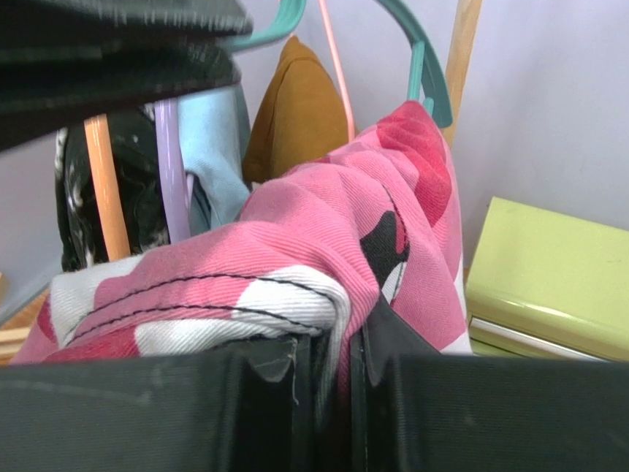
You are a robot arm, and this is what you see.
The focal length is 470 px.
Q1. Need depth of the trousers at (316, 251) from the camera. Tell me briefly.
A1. 0.099 m from the camera.

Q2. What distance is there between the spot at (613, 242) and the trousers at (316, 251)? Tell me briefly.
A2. Approximately 0.509 m.

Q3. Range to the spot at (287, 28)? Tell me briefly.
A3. Around 0.137 m.

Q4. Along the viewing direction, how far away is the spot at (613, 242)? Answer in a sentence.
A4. It's roughly 0.491 m from the lens.

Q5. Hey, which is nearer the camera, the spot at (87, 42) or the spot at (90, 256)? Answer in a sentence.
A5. That would be the spot at (87, 42).

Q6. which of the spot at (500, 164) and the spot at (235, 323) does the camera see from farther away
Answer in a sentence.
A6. The spot at (500, 164) is deeper.

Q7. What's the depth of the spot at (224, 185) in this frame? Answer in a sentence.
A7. The camera is 0.291 m from the spot at (224, 185).

